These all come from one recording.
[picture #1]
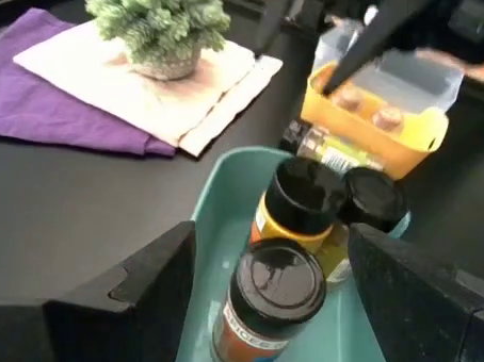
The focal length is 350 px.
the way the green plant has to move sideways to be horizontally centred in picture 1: right.
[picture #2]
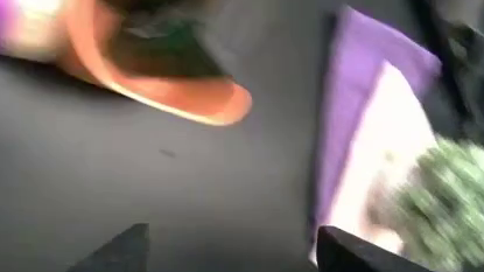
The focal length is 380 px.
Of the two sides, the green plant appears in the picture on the right.
